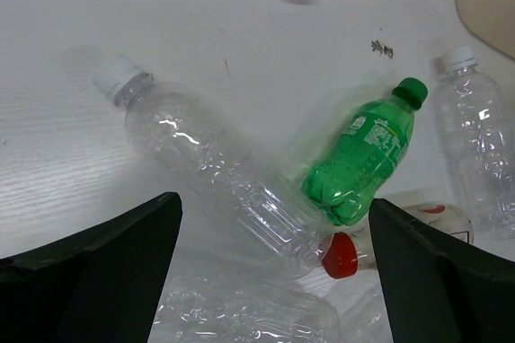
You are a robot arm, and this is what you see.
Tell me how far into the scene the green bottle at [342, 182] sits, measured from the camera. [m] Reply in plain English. From the viewpoint of this photo, the green bottle at [342, 182] is 0.295 m away.
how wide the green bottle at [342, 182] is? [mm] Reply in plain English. The green bottle at [342, 182] measures 55 mm across.
